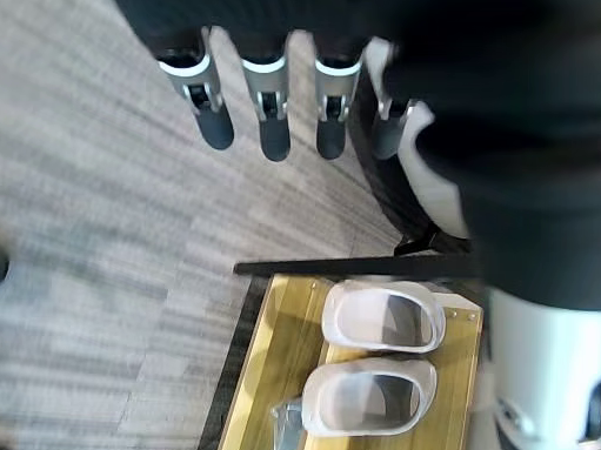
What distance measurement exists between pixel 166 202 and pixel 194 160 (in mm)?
91

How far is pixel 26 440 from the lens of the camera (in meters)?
0.454

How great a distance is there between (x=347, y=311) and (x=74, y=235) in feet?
1.285

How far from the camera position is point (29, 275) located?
478mm

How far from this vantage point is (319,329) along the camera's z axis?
63.9 cm

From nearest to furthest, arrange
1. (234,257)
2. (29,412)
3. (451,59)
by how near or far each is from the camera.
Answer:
1. (451,59)
2. (29,412)
3. (234,257)

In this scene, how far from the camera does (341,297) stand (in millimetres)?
406

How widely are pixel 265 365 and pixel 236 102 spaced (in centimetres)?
47.3

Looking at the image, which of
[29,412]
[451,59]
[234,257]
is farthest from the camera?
[234,257]

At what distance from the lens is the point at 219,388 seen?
2.018 feet

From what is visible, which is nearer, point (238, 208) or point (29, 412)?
point (29, 412)

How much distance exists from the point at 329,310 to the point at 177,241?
31.3cm

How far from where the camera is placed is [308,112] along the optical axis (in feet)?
2.654

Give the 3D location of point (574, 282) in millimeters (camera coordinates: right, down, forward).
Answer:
(47, 10, 62)

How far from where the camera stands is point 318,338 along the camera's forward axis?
2.089ft

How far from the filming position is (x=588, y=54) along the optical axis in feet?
0.168

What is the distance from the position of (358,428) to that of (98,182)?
1.585ft

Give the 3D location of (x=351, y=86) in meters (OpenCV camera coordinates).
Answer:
(0.021, -0.057, 0.160)

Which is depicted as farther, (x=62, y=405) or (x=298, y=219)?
(x=298, y=219)

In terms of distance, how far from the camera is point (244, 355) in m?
0.648

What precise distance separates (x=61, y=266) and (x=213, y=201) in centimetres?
24.7

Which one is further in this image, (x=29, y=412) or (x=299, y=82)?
(x=299, y=82)

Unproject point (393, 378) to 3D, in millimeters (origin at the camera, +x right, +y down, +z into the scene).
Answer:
(114, 191, 434)
